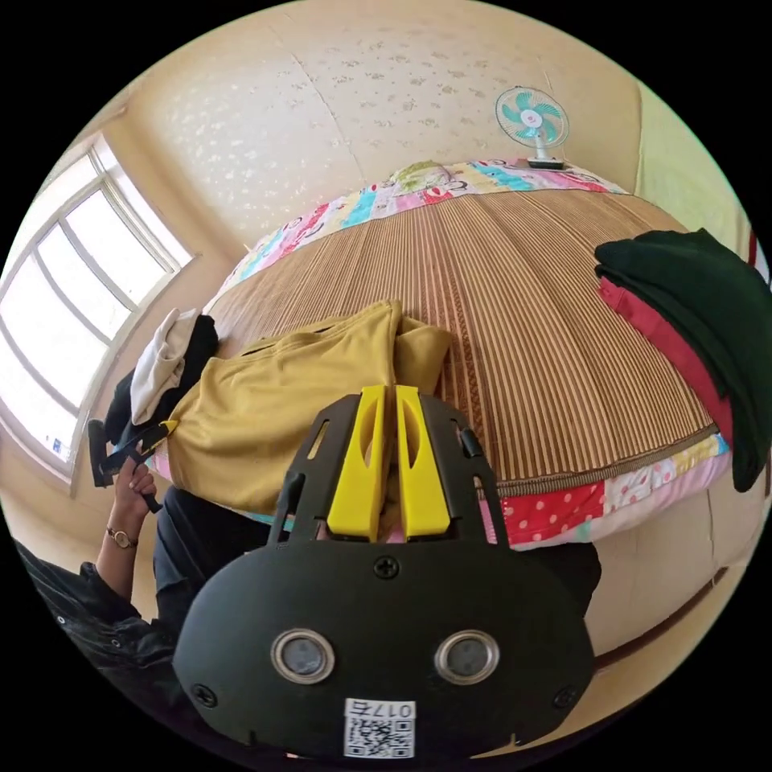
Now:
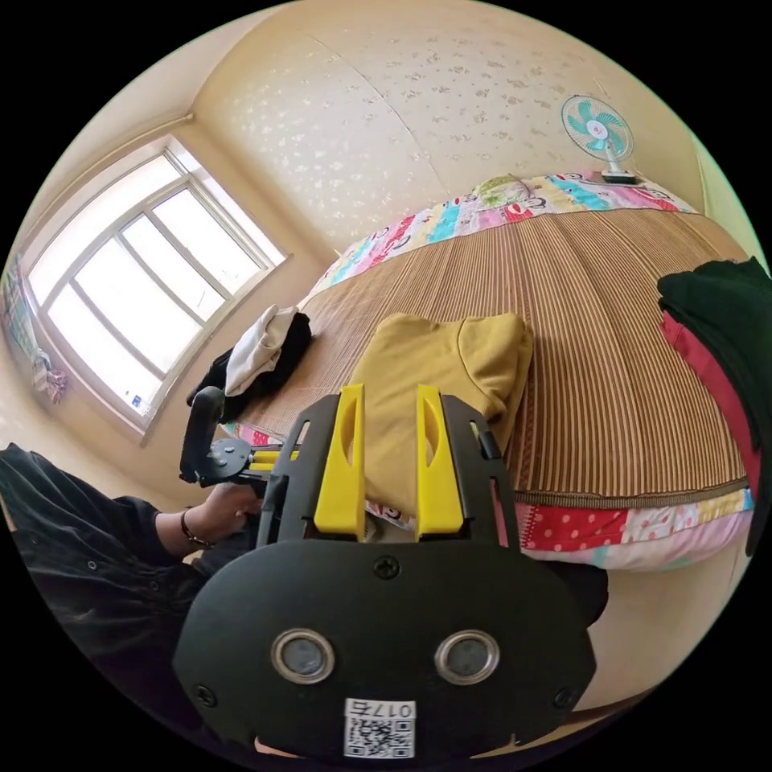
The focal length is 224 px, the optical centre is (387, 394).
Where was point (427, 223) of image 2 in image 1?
[341, 210]
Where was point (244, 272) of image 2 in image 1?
[149, 278]
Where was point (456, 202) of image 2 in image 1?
[373, 188]
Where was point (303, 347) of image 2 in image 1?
[209, 354]
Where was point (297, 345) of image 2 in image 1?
[202, 353]
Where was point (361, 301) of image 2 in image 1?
[270, 294]
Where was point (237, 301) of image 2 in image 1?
[142, 312]
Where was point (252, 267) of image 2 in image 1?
[158, 271]
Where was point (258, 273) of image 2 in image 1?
[164, 278]
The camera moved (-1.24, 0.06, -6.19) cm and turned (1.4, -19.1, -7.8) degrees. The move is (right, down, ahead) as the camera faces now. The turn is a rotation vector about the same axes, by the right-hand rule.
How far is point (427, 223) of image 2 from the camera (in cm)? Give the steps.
Same point in image 1: (341, 210)
Lens distortion: too large to triangulate
Depth by eye ≈ 112.5 cm
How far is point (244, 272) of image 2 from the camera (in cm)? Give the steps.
Same point in image 1: (149, 278)
Lens distortion: too large to triangulate
Depth by eye ≈ 172.5 cm
